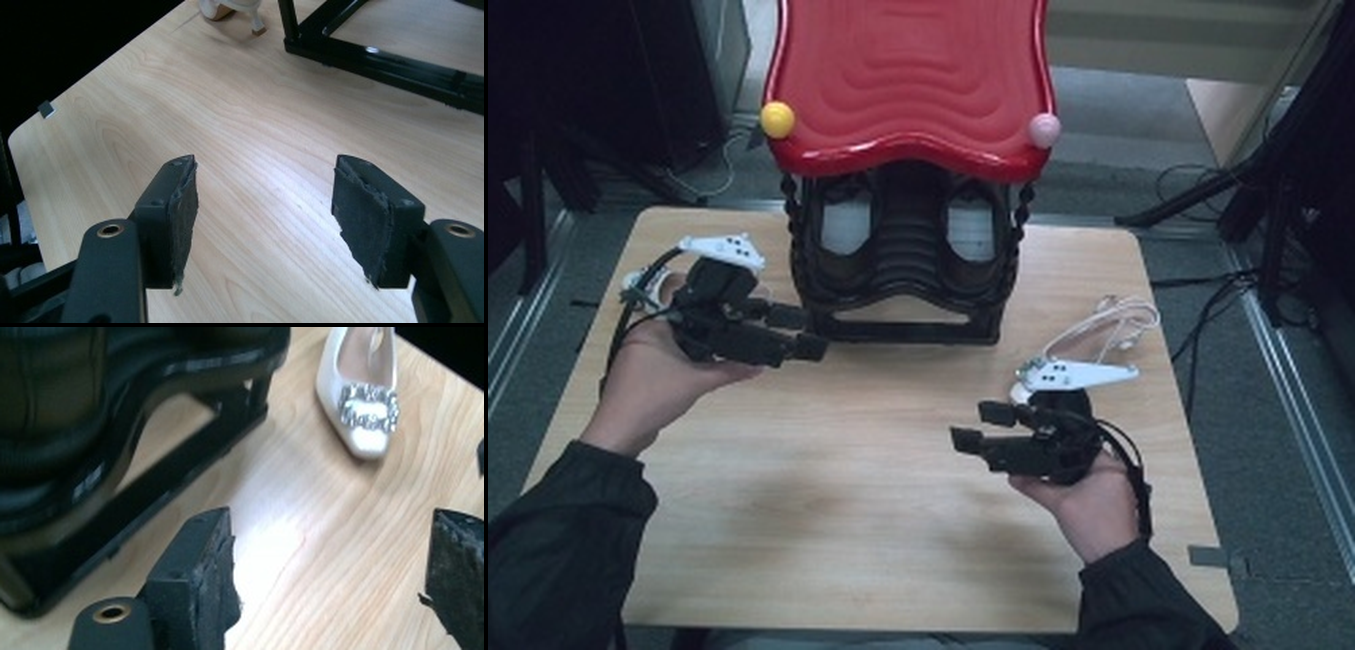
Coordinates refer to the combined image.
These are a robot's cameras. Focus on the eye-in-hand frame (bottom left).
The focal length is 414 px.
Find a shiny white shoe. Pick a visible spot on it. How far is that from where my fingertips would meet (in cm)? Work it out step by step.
Where the fingertips would meet: pixel (327, 541), depth ≈ 11.2 cm
Shiny white shoe: pixel (361, 386), depth ≈ 38.2 cm
Ahead = object depth - fingertip depth = 38.2 - 11.2 = 27.0 cm
Right of the fingertips ≈ 5.6 cm
Down from the fingertips ≈ -13.9 cm
Total distance = √(ahead² + right² + down²) = √(27.0² + 5.6² + (-13.9)²) = 30.9 cm
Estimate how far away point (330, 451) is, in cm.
39.6
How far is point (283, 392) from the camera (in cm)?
42.1
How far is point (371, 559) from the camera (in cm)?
34.5
